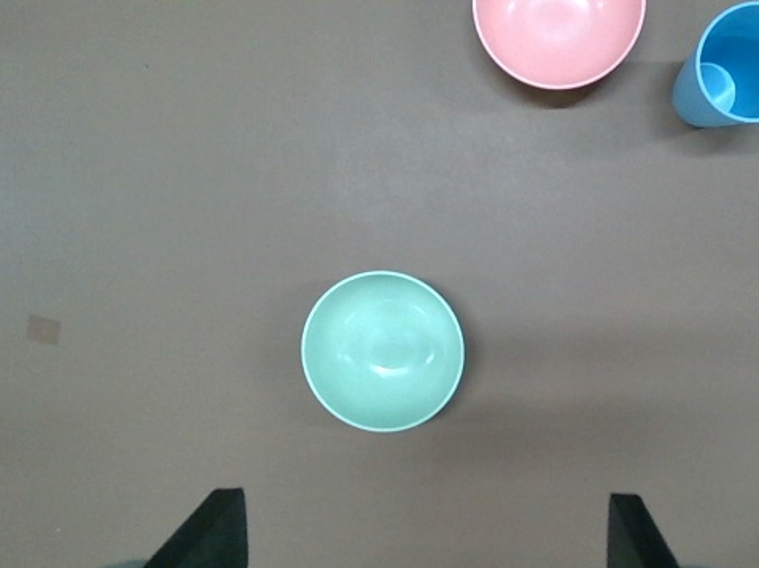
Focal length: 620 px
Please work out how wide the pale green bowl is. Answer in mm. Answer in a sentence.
I'd estimate 137 mm.
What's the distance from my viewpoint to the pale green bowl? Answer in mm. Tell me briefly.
Maybe 556 mm.
